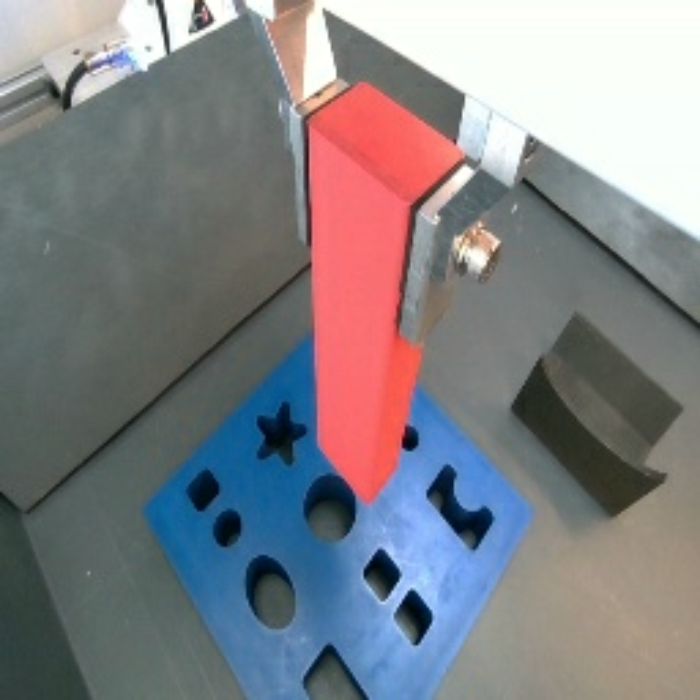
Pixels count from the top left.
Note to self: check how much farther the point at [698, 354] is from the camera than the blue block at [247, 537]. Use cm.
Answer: 14.4
